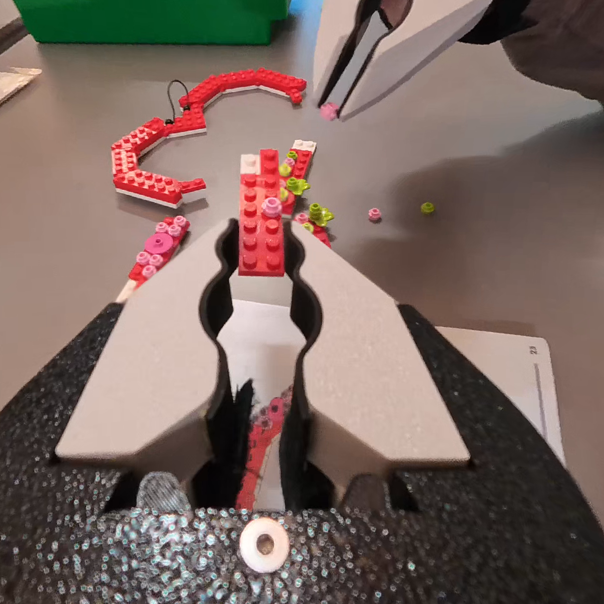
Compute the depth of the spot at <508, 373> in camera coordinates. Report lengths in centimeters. 19.3 centimeters
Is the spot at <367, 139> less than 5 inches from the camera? no
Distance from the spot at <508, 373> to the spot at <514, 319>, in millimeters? 34 millimeters
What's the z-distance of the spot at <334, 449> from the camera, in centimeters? 7.3 centimeters
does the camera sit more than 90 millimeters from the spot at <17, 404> no
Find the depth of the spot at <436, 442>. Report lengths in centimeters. 7.1 centimeters
